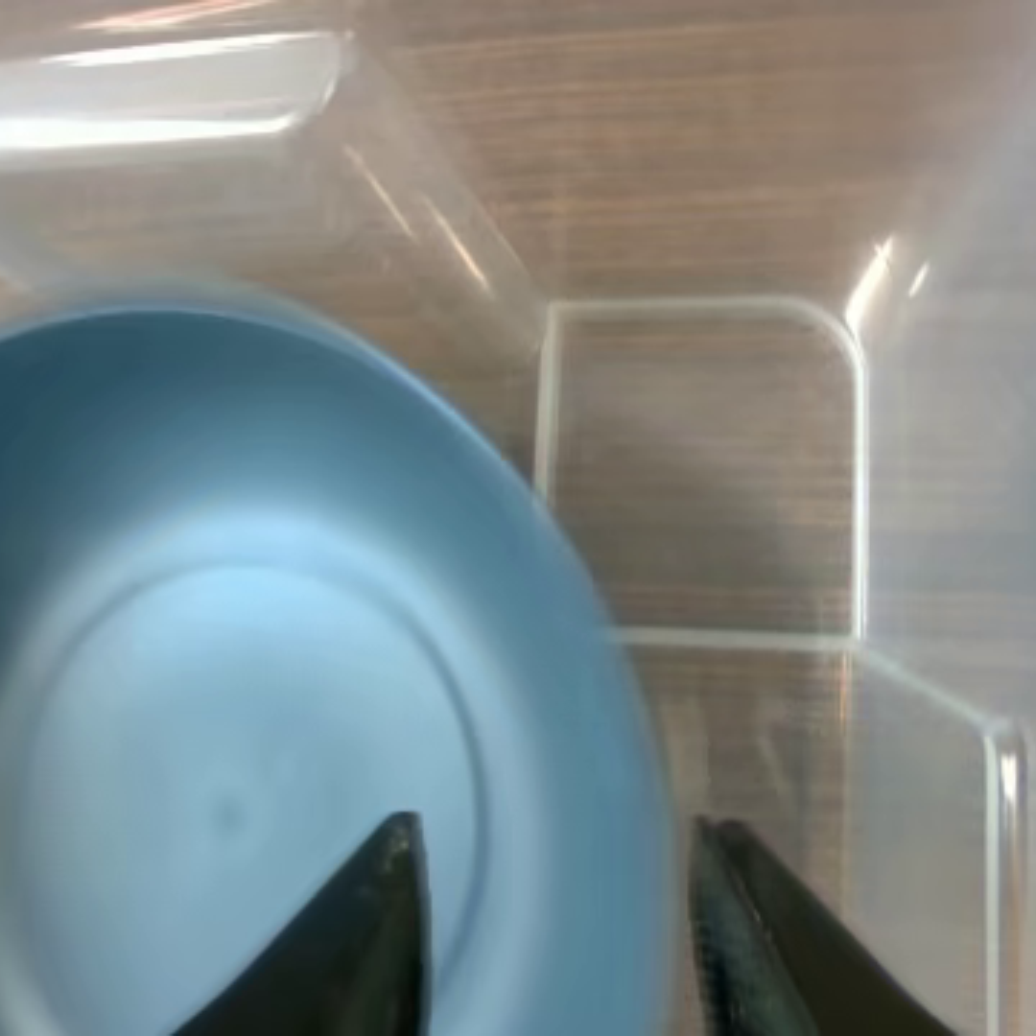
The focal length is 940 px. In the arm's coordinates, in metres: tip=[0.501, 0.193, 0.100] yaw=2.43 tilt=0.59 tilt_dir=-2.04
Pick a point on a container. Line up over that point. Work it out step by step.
Container: pixel (844, 269)
Spot straight below the gripper: (664, 751)
Error right in the picture ≈ 0.040 m
Error up in the picture ≈ 0.105 m
Picture right, in the arm's axes = (cos(yaw), sin(yaw)) = (cos(2.43), sin(2.43)) = (-0.757, 0.653)
Picture up, in the arm's axes = (-sin(yaw), cos(yaw)) = (-0.653, -0.757)
Move = error right × picture right + error up × picture up = 0.040 × (-0.757, 0.653) + 0.105 × (-0.653, -0.757) = (-0.099, -0.053) m
New position = tip + move = (0.501, 0.193) + (-0.099, -0.053) = (0.402, 0.140) m
Length of the move = √((-0.099)² + (-0.053)²) = 0.112 m
Already lined up (within 0.02 m)? 0.112 ≥ 0.02, so no
